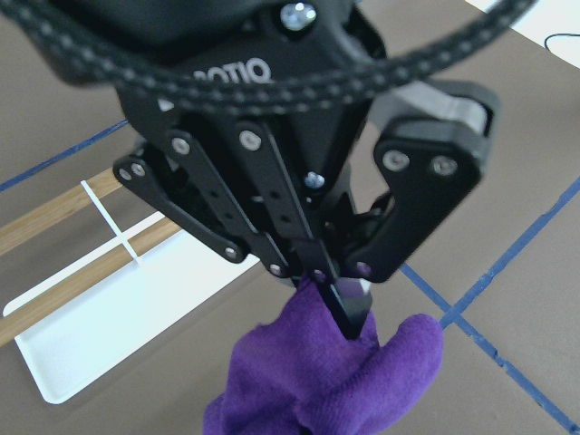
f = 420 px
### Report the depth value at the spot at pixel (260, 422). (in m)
The camera is 0.14m from the spot at pixel (260, 422).

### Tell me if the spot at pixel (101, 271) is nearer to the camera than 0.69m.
yes

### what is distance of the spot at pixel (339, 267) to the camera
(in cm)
13cm from the camera.

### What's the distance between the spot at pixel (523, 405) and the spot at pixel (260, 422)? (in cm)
~31cm

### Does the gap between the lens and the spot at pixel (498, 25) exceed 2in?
yes

